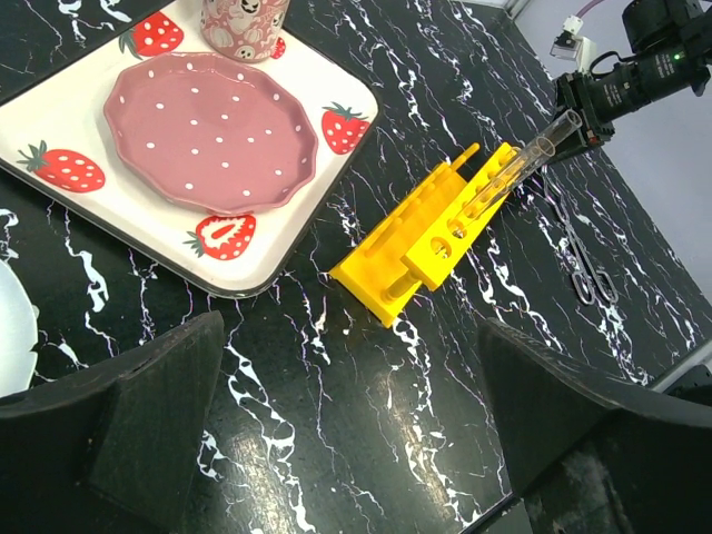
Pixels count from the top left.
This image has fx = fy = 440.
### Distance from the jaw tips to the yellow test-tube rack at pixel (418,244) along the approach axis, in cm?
Looks like 17.2 centimetres.

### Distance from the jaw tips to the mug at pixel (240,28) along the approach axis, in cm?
Looks like 40.6 centimetres.

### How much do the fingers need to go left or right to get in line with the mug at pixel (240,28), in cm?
12.4 centimetres to the left, more or less.

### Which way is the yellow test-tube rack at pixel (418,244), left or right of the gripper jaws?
Looks like right.

